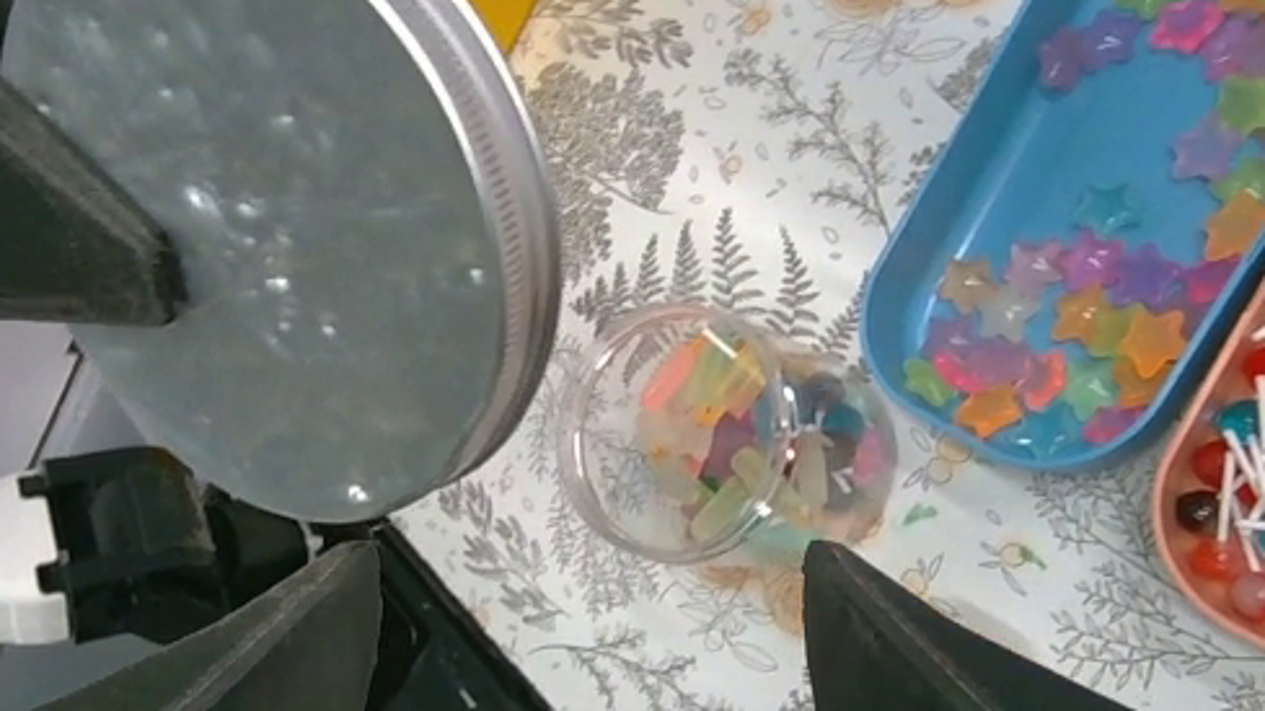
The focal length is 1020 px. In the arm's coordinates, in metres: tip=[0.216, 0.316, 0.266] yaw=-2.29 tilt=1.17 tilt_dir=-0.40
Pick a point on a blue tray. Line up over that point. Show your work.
Blue tray: at (1015, 169)
Where the gripper would land: (1025, 605)
Gap right in the image ≈ 0.010 m
Gap up in the image ≈ 0.152 m
Image right, in the arm's axes = (cos(yaw), sin(yaw)) = (cos(-2.29), sin(-2.29)) = (-0.659, -0.752)
Image up, in the arm's axes = (-sin(yaw), cos(yaw)) = (0.752, -0.659)
Move = gap right × image right + gap up × image up = 0.010 × (-0.659, -0.752) + 0.152 × (0.752, -0.659) = (0.108, -0.108) m
Goal = tip + move = (0.216, 0.316) + (0.108, -0.108) = (0.324, 0.208) m
Length of the move = √(0.108² + (-0.108)²) = 0.153 m
Lined up already (within 0.02 m)? 0.153 ≥ 0.02, so no
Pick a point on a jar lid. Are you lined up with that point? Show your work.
Jar lid: at (239, 37)
Where the gripper would land: (1025, 605)
Gap right in the image ≈ -0.005 m
Gap up in the image ≈ 0.058 m
Image right, in the arm's axes = (cos(yaw), sin(yaw)) = (cos(-2.29), sin(-2.29)) = (-0.659, -0.752)
Image up, in the arm's axes = (-sin(yaw), cos(yaw)) = (0.752, -0.659)
Move = gap right × image right + gap up × image up = -0.005 × (-0.659, -0.752) + 0.058 × (0.752, -0.659) = (0.047, -0.034) m
Goal = tip + move = (0.216, 0.316) + (0.047, -0.034) = (0.263, 0.282) m
Length of the move = √(0.047² + (-0.034)²) = 0.058 m
Lined up (within 0.02 m)? 0.058 ≥ 0.02, so no
